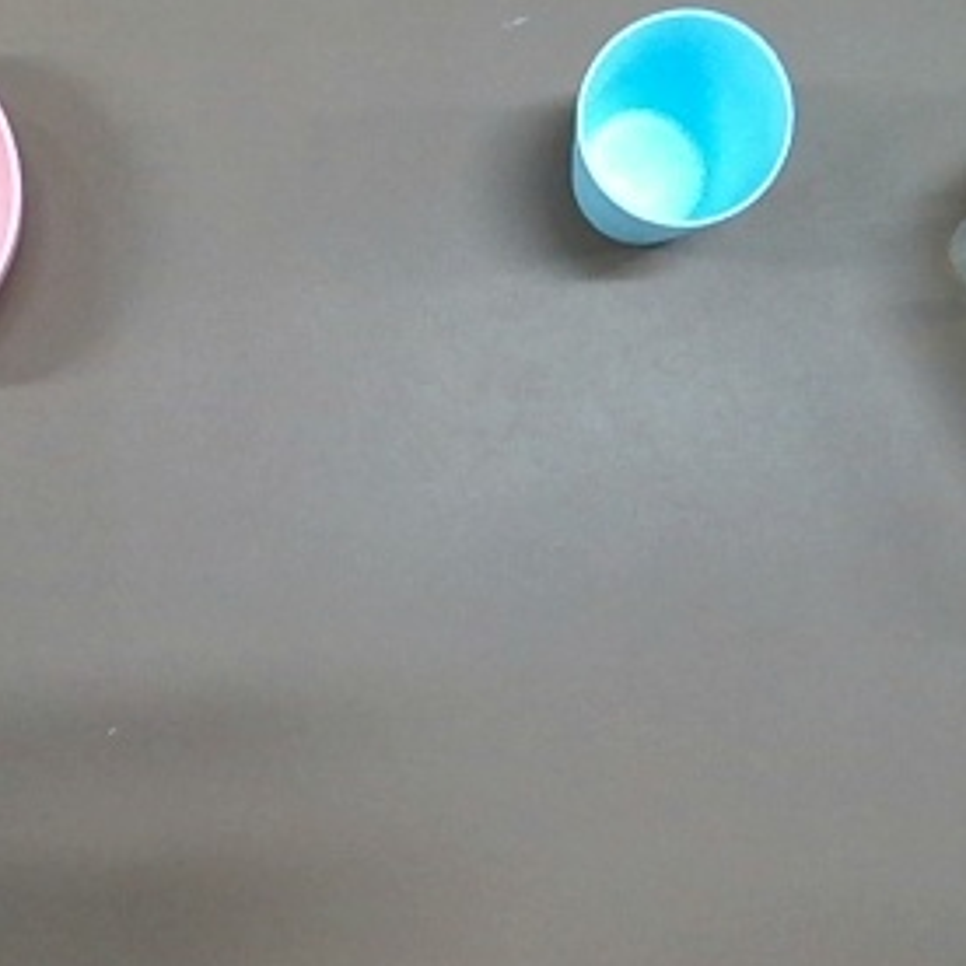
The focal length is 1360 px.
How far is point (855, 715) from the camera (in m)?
0.57
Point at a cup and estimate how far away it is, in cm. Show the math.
Pixel: (684, 138)
Opposite edges: (684, 8), (684, 232)
Size in pixels = 232 - 8 = 224 px
Physical size: about 8.7 cm
Depth = focal length * physical size / size in pixels = 1360 * 8.7 / 224 = 52.8 cm
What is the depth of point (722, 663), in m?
0.57
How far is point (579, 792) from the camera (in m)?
0.58
